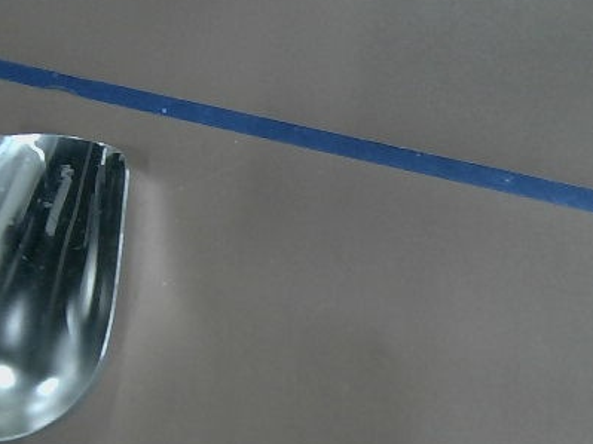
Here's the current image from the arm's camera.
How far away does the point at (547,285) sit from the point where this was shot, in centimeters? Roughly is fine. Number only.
32
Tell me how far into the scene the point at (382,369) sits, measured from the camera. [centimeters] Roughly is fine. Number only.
32
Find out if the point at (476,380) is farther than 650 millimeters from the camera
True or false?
False.
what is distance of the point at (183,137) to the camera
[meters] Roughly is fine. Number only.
0.35
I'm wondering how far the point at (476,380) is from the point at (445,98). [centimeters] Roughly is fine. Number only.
13
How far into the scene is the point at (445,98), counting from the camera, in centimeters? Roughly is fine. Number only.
33
